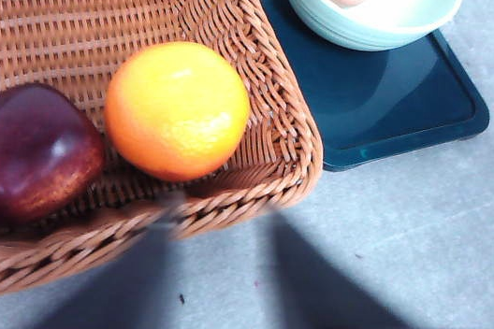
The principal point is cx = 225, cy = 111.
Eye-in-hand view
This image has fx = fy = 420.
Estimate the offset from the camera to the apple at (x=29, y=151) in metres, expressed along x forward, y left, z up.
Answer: (0.182, 0.083, -0.017)
